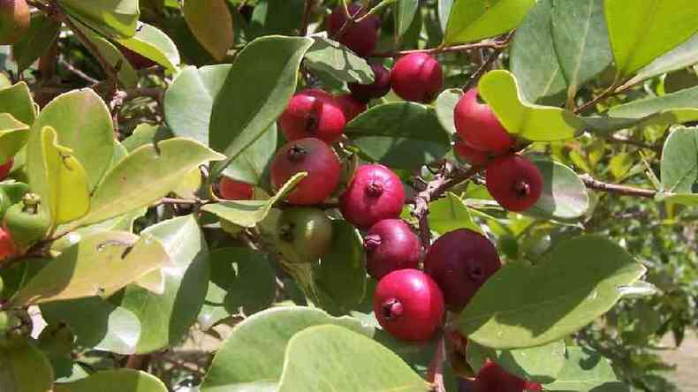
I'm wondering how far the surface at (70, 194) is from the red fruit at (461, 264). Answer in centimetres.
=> 13.3 cm
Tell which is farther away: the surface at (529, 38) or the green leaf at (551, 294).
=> the surface at (529, 38)
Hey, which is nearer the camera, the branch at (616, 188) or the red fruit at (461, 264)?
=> the red fruit
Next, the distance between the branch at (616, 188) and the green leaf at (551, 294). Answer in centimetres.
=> 11.6 cm
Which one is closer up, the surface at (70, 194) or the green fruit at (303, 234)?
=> the surface at (70, 194)
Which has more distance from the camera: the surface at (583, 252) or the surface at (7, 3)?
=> the surface at (7, 3)
